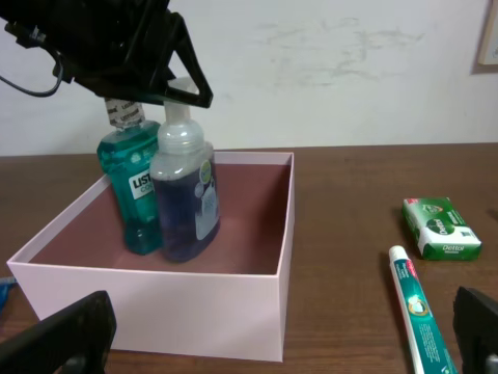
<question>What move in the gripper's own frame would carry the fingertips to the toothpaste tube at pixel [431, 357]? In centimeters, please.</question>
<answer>11 centimeters right; 14 centimeters down; 10 centimeters forward</answer>
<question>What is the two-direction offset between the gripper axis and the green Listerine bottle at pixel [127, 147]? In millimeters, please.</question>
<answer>141 millimeters left; 27 millimeters down</answer>
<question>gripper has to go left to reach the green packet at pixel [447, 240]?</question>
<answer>No</answer>
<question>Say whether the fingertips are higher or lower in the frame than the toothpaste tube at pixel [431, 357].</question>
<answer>Higher</answer>
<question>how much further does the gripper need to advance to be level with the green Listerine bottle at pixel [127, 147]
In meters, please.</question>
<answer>Around 0.23 meters</answer>
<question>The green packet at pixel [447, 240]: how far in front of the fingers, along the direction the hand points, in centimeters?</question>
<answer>Around 22 centimeters</answer>
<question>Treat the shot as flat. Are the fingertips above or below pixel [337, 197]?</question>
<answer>Below</answer>
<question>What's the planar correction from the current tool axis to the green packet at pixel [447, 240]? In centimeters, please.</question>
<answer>17 centimeters right; 12 centimeters down</answer>
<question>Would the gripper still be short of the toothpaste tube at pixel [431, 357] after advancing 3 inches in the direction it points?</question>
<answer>Yes</answer>
